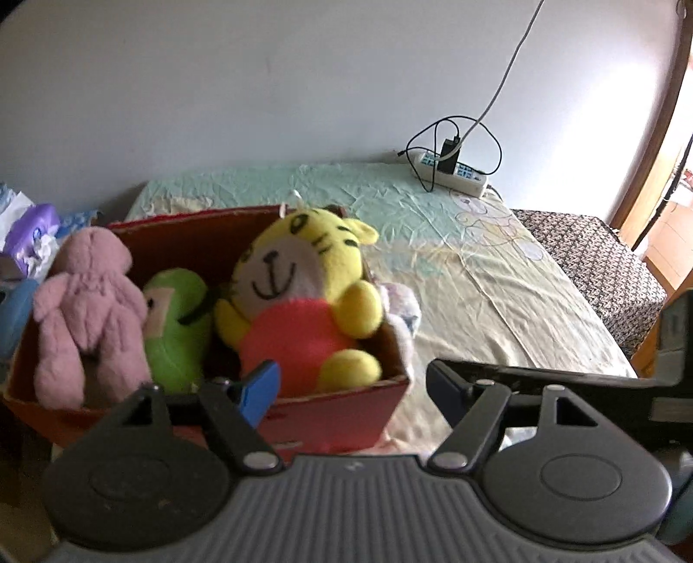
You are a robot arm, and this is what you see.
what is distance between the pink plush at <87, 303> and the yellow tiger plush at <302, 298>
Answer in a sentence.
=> The distance is about 6.1 inches.
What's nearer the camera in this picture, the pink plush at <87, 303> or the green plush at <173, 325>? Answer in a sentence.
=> The pink plush is closer to the camera.
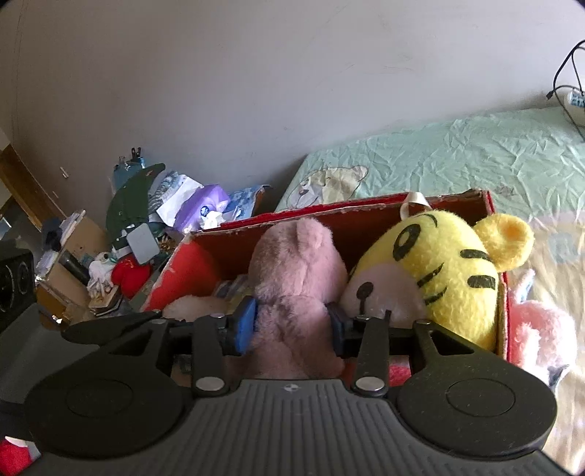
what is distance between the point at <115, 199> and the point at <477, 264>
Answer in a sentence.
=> The distance is about 31.3 inches.
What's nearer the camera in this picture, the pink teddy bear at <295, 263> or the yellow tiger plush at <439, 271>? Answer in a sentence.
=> The yellow tiger plush is closer to the camera.
